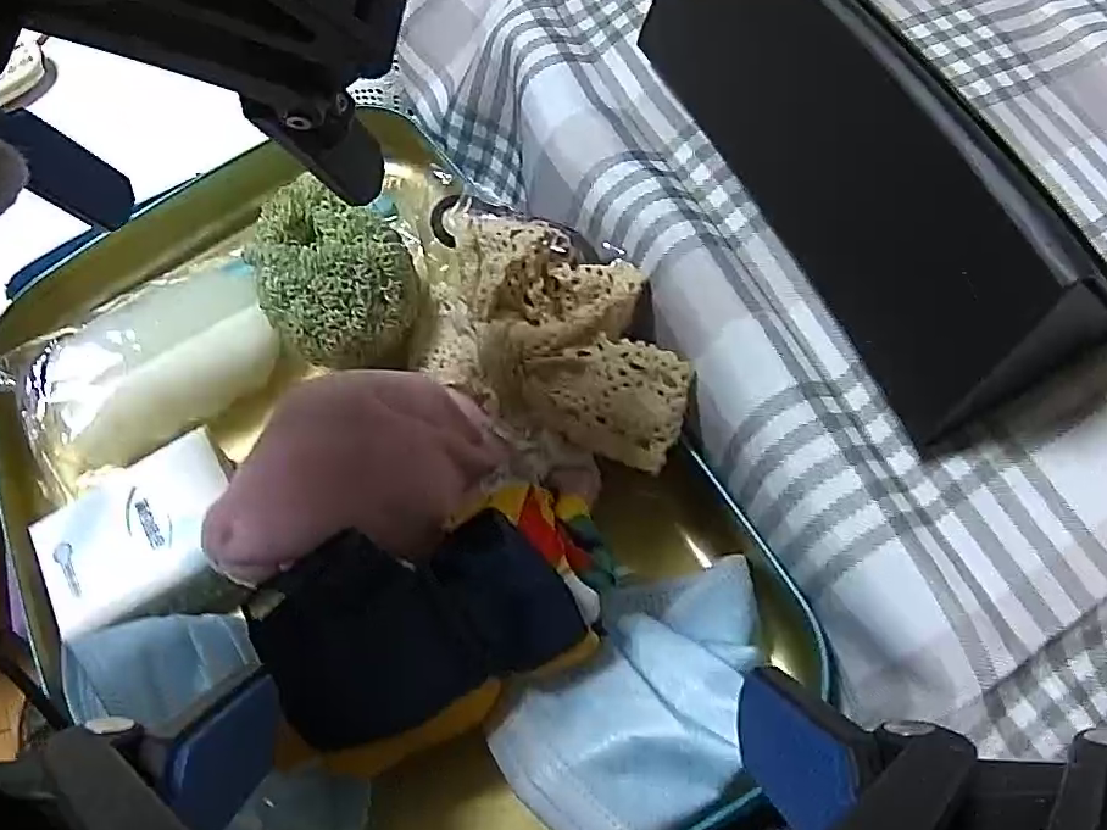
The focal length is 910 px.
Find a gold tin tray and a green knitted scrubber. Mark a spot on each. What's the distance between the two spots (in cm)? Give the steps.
Gold tin tray: pixel (724, 511), depth ≈ 24.4 cm
Green knitted scrubber: pixel (337, 287), depth ≈ 27.2 cm
Gap across the image ≈ 13.0 cm
Depth gap = 27.2 - 24.4 = 2.8 cm
Straight-line distance = √(gap across the image² + depth gap²) = √(13.0² + 2.8²) = 13.3 cm
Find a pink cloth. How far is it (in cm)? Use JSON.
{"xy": [355, 462], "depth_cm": 23.7}
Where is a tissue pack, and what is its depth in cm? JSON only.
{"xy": [124, 535], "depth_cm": 26.4}
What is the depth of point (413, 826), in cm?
22.4
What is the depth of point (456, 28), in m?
0.332
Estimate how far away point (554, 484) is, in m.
0.249
